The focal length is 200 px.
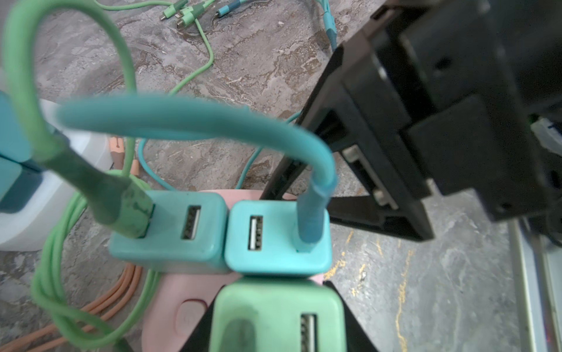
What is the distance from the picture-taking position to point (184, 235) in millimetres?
74

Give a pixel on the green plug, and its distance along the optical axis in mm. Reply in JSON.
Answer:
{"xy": [274, 298], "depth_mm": 62}

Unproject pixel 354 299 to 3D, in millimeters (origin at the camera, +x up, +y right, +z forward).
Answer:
(-78, 55, 137)

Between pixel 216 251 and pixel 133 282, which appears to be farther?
pixel 133 282

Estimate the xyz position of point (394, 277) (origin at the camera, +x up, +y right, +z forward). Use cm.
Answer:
(-6.6, 8.6, 14.3)

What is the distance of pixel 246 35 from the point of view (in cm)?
22.9

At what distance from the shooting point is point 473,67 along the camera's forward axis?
49 millimetres

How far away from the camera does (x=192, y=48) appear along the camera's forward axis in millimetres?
218

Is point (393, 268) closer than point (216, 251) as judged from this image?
No

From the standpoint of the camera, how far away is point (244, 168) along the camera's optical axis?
169 mm

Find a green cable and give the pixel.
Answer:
[18,76]

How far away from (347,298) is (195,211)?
0.120 metres

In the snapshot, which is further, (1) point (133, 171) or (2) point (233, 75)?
(2) point (233, 75)

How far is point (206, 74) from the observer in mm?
205

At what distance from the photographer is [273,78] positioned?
20.7cm

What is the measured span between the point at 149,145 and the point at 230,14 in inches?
7.22

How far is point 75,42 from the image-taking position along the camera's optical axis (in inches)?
8.50

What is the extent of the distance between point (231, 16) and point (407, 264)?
0.303 metres

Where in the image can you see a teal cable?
(198, 119)

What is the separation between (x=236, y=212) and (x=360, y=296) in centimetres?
11.5
